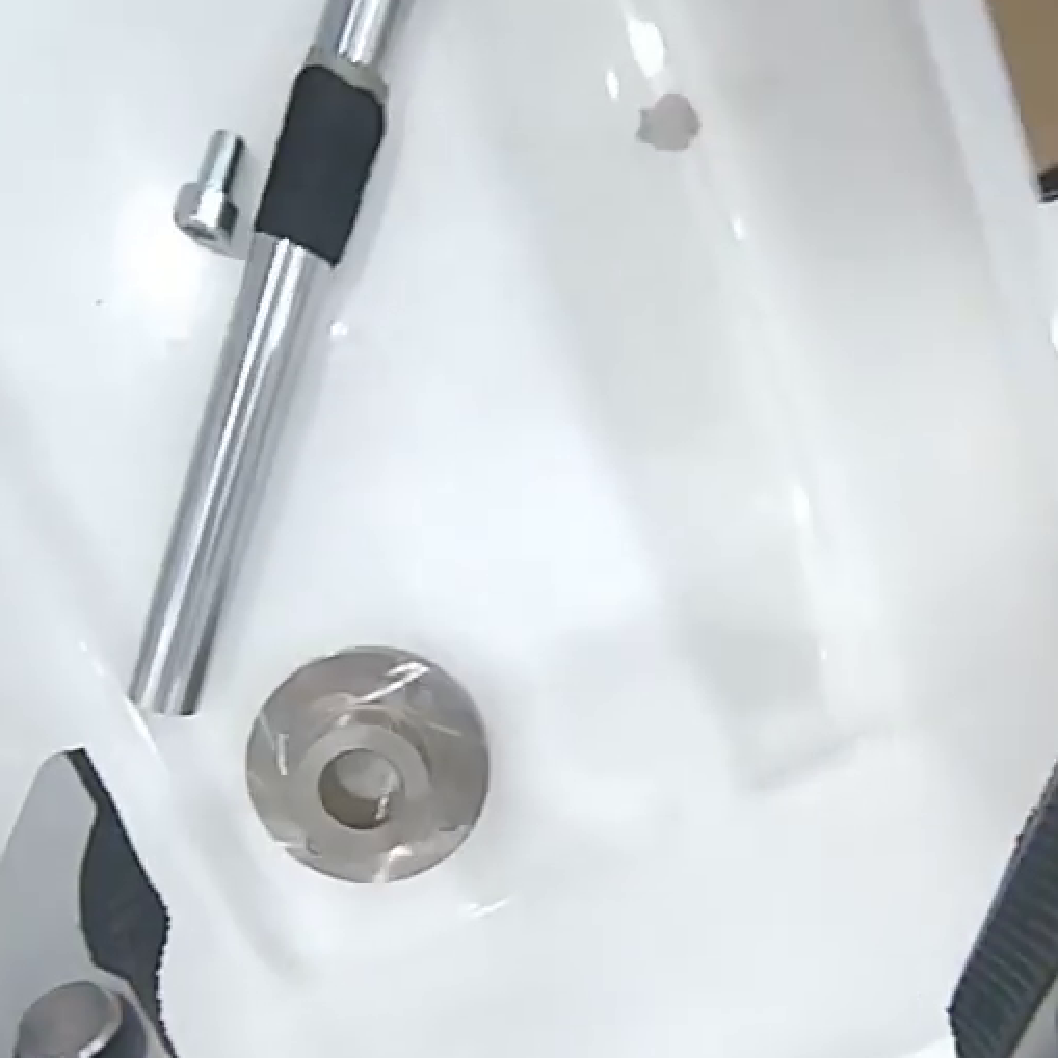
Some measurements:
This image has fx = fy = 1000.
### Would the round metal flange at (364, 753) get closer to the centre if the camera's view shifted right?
No

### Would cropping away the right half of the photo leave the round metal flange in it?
Yes

